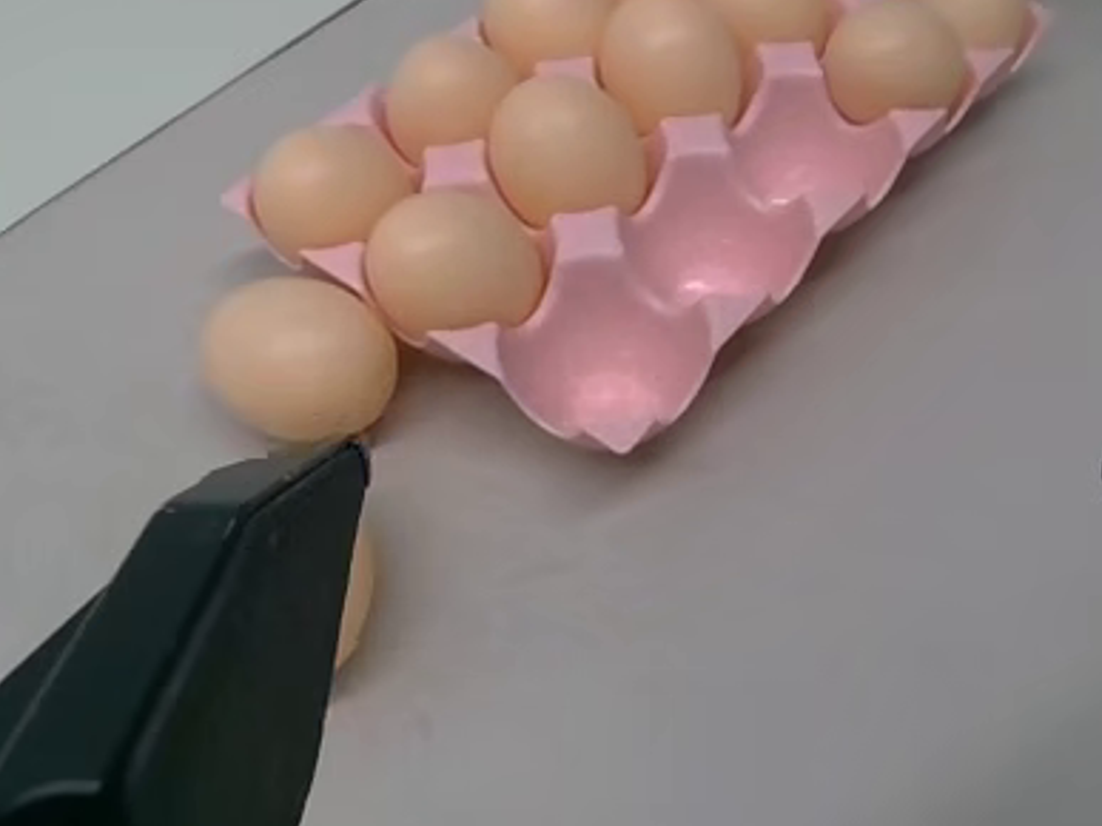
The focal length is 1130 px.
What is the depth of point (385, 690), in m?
0.233
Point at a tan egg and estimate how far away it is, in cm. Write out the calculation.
Position in the image: (300, 357)
Endpoints: (203, 360), (397, 360)
Size in the image = 397 - 203 = 194 px
Physical size ≈ 4.4 cm
Depth = focal length · physical size / size in the image = 1130 · 4.4 / 194 = 25.6 cm
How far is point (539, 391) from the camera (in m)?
0.266
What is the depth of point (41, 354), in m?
0.294
